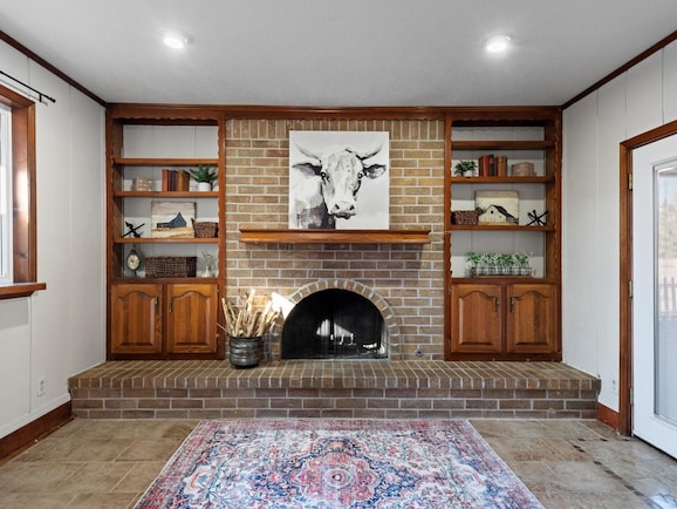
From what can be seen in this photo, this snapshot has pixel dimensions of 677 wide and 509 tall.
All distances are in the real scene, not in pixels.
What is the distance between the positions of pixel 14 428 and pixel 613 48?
4.27m

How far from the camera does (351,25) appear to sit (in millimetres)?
2240

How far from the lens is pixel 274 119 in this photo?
3528mm

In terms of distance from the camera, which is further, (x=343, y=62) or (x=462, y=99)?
(x=462, y=99)

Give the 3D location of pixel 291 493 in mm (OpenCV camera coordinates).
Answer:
(-238, 1195, 2038)

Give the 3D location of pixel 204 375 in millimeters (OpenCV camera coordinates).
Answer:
(-1001, 905, 3026)

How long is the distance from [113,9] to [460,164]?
2764 millimetres

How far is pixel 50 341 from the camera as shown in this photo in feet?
9.01

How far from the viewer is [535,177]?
355 cm

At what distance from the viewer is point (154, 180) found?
3668 millimetres

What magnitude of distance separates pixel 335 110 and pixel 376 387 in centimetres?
227

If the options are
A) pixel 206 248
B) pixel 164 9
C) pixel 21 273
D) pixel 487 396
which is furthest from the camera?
pixel 206 248

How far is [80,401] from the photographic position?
294 centimetres

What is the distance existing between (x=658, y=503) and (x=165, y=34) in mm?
3529

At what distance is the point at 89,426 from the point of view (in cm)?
283

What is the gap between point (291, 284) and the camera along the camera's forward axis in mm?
3528

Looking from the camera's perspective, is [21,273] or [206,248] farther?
[206,248]

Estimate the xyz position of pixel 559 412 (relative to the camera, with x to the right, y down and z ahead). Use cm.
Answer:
(163, 117, 305)

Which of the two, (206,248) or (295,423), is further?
(206,248)

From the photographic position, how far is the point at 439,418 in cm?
305

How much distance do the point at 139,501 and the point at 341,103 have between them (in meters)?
3.00

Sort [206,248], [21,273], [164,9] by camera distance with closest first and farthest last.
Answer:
[164,9] < [21,273] < [206,248]

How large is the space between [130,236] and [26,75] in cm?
148
